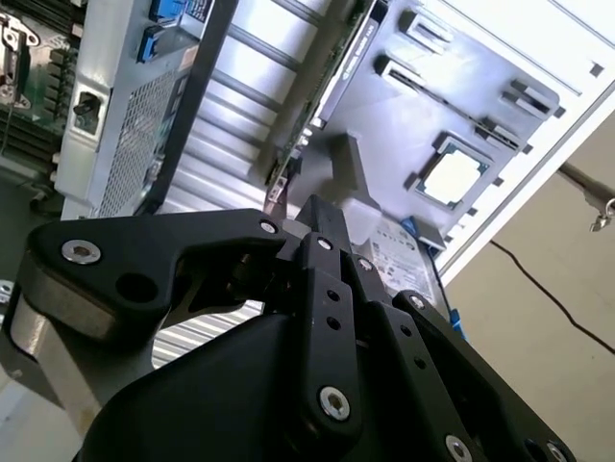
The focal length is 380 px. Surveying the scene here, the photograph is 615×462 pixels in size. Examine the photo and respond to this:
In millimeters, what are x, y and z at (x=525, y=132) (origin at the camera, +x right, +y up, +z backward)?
(202, 90, -347)

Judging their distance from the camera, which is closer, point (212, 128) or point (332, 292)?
point (332, 292)

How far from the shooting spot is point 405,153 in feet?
1.181

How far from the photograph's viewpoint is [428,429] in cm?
6.5

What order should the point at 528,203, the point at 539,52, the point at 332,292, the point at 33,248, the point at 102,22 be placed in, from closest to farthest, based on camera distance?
1. the point at 33,248
2. the point at 332,292
3. the point at 102,22
4. the point at 539,52
5. the point at 528,203

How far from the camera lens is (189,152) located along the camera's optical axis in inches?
14.61

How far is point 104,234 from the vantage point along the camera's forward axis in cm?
7.7

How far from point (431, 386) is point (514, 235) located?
152.7 centimetres

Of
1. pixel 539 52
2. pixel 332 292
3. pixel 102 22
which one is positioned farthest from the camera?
pixel 539 52

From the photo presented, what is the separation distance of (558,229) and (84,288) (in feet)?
5.421

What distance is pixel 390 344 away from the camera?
0.281 ft

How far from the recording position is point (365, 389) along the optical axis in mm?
78

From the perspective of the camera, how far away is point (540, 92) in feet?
1.068

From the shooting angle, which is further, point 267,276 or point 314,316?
point 267,276

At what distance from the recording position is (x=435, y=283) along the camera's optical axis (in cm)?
33.5

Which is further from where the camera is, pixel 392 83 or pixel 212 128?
pixel 212 128

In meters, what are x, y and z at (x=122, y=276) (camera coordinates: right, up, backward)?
(-0.034, -0.009, -0.069)

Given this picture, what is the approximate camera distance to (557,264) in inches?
58.41

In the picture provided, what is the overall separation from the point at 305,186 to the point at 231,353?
1.042 feet

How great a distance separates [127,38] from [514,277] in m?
1.652

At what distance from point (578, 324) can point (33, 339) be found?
206.4 centimetres

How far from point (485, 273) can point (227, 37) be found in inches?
57.43

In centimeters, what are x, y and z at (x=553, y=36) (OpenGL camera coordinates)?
(20.4, 16.0, -31.0)
